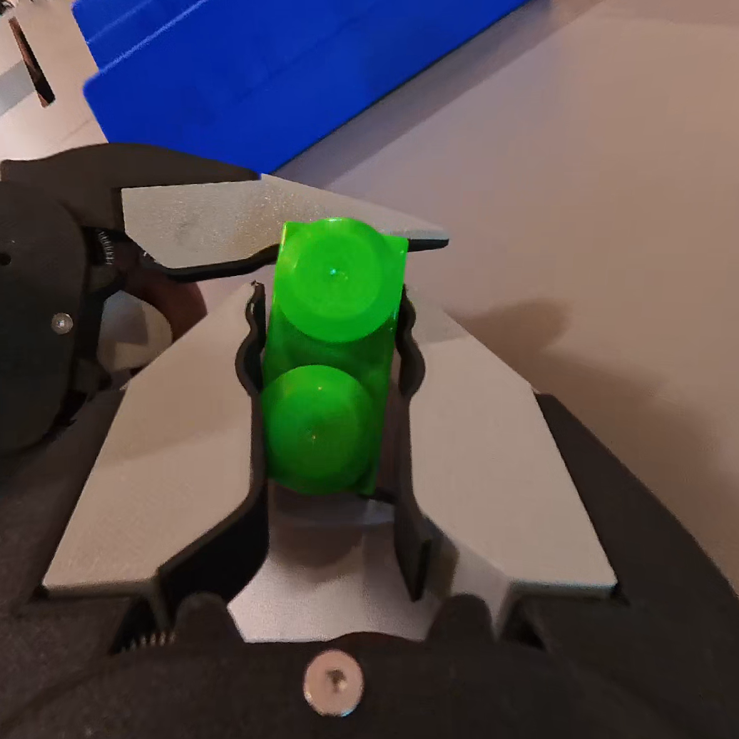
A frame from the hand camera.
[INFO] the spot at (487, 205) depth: 23.4 centimetres.
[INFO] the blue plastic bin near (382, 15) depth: 27.4 centimetres.
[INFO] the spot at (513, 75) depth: 27.8 centimetres.
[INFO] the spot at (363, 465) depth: 10.9 centimetres.
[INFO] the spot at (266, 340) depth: 11.8 centimetres.
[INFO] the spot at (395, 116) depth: 29.9 centimetres.
